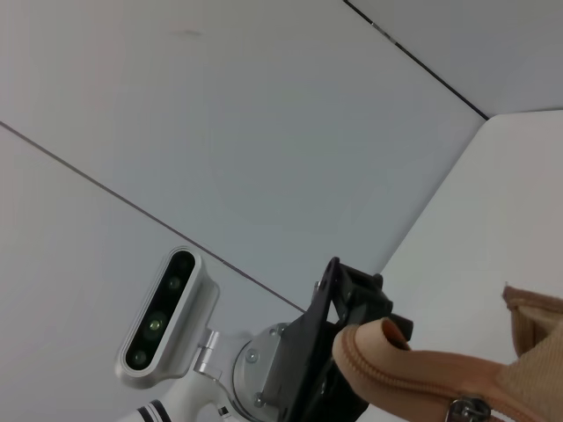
Report the depth value at the spot at (221, 316). Round it. Don't use digits.
Answer: Thirty inches.
Say how far the spot at (544, 189) is from the spot at (476, 259). Round it. Don't use digits.
Answer: Four inches.
is the spot at (205, 214) further away than 50 inches from cam
Return a boolean.
Answer: False
